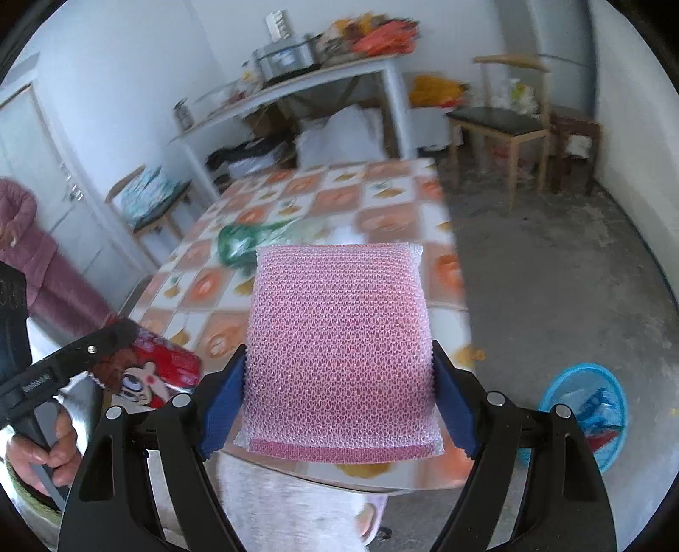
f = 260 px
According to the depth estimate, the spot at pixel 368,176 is 51.1 centimetres from the camera.
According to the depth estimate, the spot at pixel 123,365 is 13.0 centimetres from the camera.
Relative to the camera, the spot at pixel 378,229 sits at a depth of 37.3 centimetres.
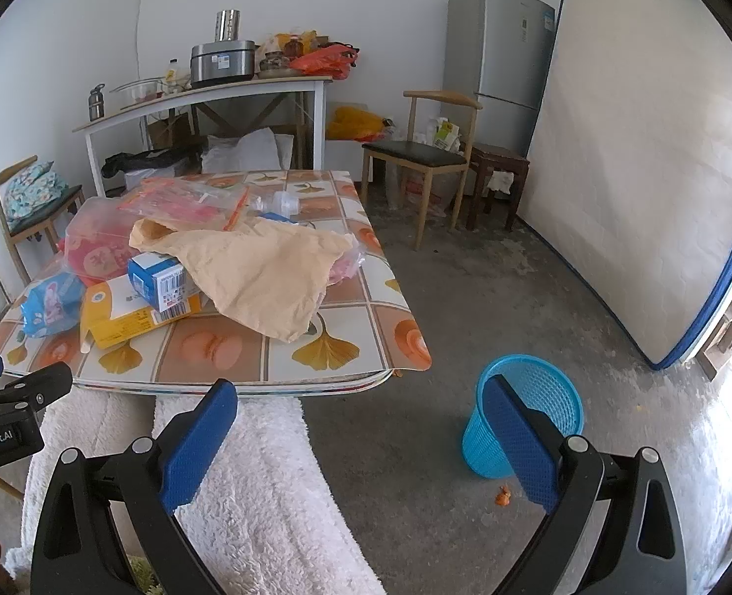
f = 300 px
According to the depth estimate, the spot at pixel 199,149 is 134.4 centimetres from the camera.
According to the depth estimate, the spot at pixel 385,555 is 44.6 centimetres from the camera.
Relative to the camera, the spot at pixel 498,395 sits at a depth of 9.6 centimetres.
